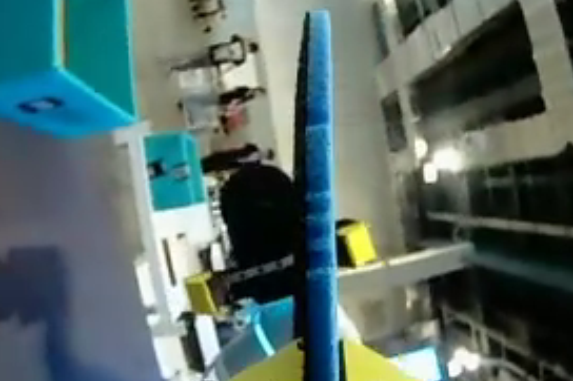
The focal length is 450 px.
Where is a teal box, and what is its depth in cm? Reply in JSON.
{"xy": [169, 150], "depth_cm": 157.1}
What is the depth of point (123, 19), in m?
0.727
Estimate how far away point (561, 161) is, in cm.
512.2
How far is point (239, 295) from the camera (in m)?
0.338
